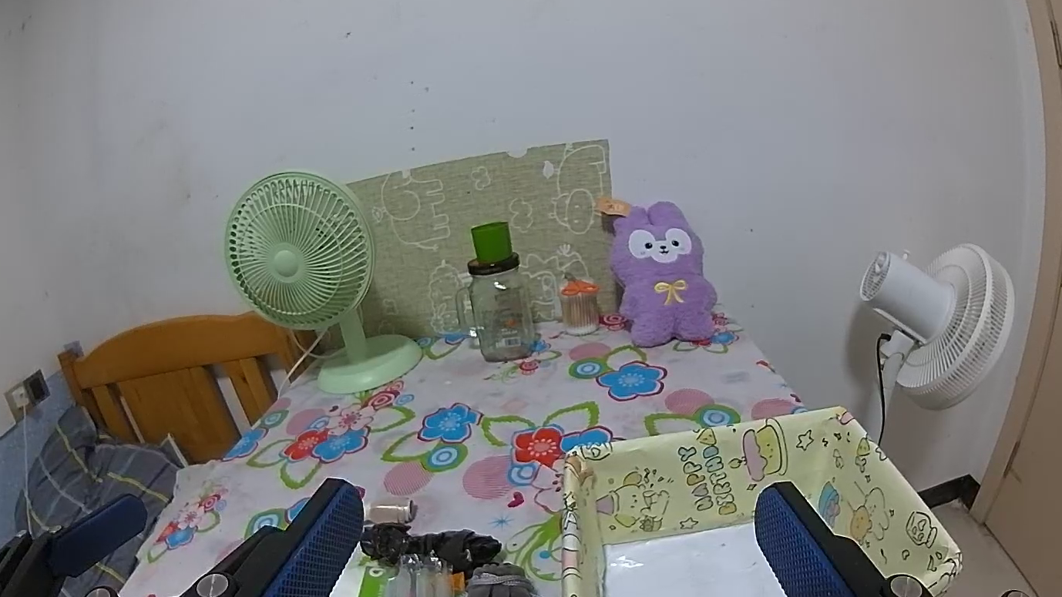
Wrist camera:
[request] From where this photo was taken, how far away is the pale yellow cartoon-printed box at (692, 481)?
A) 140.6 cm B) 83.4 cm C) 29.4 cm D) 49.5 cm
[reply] C
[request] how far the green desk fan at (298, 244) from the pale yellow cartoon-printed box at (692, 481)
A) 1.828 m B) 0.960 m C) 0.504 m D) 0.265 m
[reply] C
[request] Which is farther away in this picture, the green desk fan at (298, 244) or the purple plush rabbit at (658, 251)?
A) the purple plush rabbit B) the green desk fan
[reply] A
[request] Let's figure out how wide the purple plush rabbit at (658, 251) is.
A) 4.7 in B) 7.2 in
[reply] A
